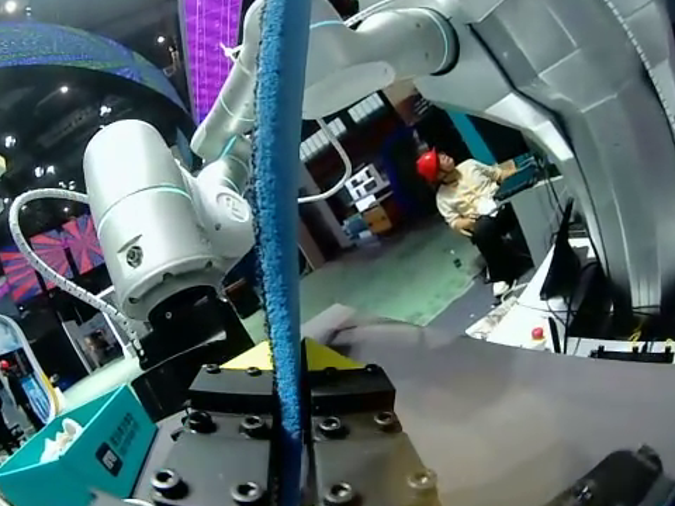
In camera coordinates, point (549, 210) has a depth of 84.2 centimeters.
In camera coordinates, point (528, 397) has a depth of 23.1 centimeters.
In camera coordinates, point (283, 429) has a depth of 7.7 centimeters.
